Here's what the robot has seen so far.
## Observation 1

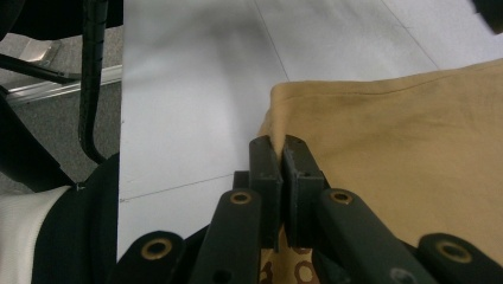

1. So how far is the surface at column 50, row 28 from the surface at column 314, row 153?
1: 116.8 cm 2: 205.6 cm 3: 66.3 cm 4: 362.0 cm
1: 116.8 cm
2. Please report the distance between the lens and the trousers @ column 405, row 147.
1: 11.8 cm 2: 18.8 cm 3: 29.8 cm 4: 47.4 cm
1: 11.8 cm
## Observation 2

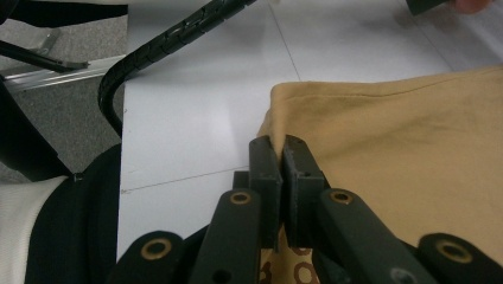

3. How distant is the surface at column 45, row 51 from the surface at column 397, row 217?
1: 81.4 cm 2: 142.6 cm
2: 142.6 cm
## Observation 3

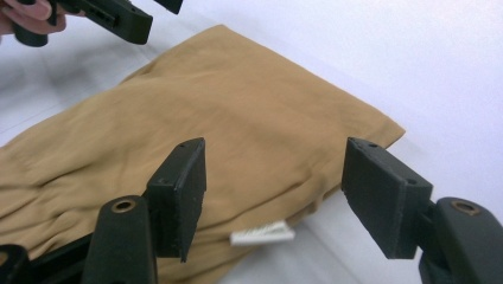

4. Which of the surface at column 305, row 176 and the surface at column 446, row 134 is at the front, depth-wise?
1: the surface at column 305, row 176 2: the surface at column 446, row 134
1: the surface at column 305, row 176
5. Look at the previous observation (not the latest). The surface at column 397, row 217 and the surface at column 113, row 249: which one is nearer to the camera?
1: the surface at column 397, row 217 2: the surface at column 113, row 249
1: the surface at column 397, row 217
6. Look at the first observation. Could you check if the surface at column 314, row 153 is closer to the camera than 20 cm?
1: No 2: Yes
2: Yes
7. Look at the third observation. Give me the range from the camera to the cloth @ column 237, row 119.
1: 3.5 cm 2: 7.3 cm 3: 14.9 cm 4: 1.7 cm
3: 14.9 cm
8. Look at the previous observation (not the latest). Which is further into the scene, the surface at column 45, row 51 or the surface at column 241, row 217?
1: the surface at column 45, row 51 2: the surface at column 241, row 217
1: the surface at column 45, row 51
